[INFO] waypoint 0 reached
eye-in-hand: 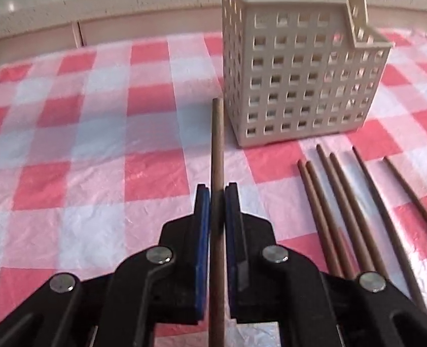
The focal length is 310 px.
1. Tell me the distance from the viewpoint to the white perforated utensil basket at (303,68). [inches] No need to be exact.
About 9 inches
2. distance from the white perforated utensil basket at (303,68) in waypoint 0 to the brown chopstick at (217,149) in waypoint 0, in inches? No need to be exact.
About 5 inches
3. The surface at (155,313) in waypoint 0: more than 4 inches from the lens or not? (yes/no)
No
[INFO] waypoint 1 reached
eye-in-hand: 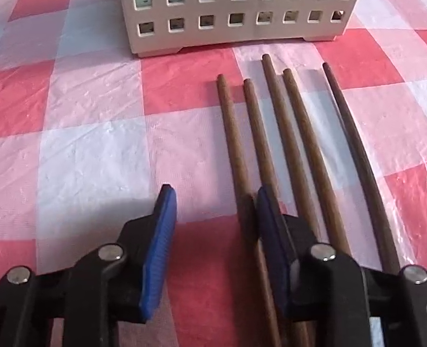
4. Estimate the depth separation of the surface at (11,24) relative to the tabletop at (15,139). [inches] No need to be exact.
About 2 inches
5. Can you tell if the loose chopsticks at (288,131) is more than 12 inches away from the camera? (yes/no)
No
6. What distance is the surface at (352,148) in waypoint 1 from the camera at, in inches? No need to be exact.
About 6 inches
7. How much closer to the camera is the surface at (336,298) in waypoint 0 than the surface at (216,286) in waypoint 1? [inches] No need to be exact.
2 inches
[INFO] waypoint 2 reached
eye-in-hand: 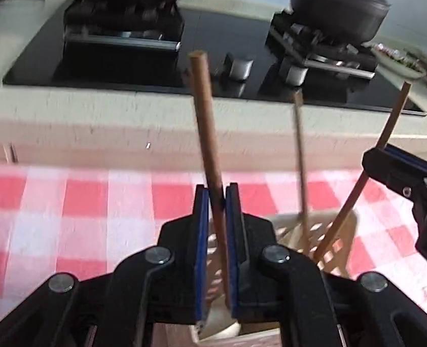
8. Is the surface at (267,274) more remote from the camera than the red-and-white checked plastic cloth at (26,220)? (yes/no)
No
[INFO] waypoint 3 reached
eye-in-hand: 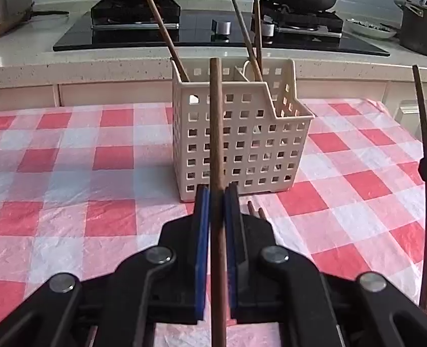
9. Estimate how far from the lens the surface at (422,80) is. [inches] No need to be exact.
About 26 inches
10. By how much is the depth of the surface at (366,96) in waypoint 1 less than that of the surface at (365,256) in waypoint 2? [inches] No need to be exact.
9 inches
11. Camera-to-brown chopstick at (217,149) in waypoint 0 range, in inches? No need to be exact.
About 6 inches
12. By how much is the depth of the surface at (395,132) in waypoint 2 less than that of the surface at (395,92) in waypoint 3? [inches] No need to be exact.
8 inches
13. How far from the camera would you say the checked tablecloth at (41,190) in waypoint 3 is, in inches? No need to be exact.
About 14 inches
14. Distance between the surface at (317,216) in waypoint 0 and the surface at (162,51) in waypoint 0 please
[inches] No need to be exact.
About 13 inches
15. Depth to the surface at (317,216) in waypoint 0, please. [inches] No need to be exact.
About 10 inches
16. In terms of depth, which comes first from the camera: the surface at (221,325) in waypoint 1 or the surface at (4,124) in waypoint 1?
The surface at (221,325) in waypoint 1
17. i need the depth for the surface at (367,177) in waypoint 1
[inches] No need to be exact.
About 6 inches
